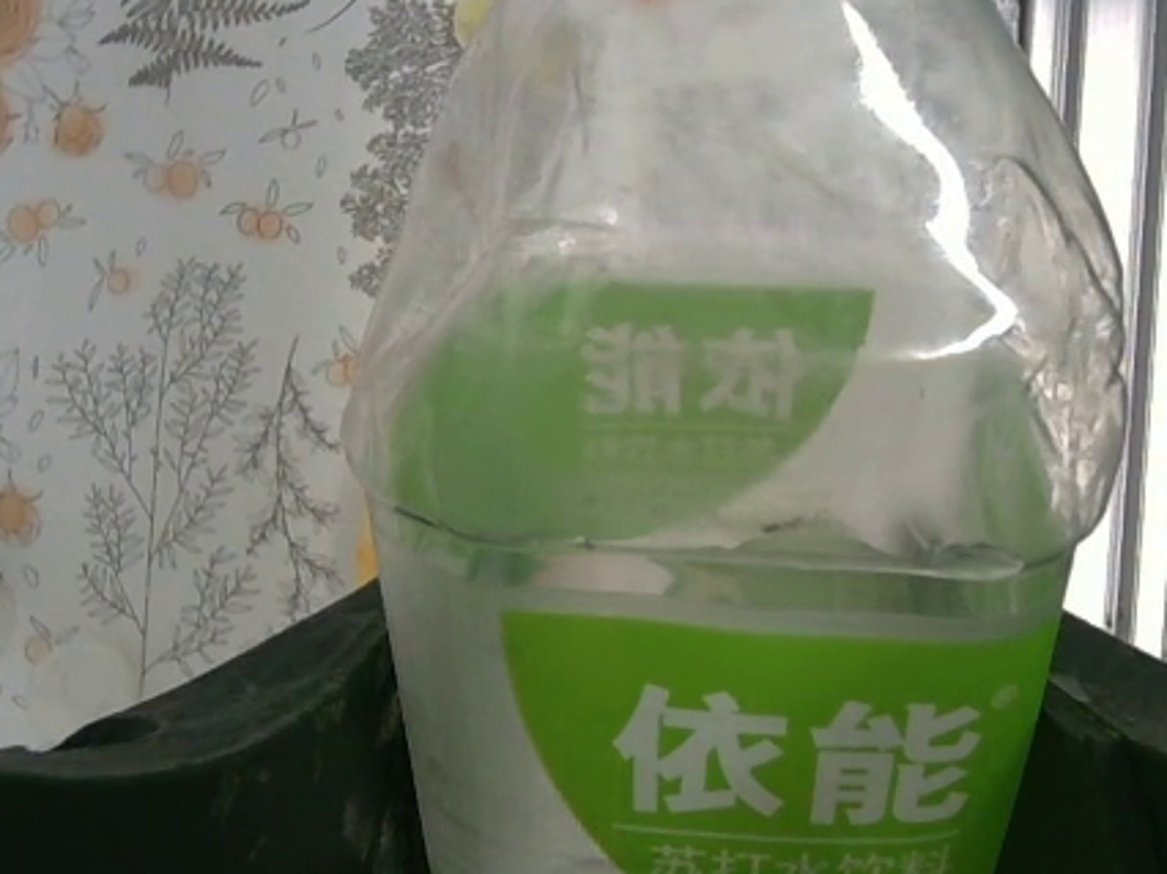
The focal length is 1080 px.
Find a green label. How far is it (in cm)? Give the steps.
Pixel: (806, 793)
Edges: (562, 797), (1011, 804)
Span in pixels = sqrt((1011 - 562)^2 + (804 - 797)^2) = 449 px
Physical span: about 3.4 cm
Distance = focal length * physical span / span in pixels = 1080 * 3.4 / 449 = 8.2 cm
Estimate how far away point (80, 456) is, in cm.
37.8
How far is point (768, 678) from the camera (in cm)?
7.2
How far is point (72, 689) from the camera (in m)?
0.373
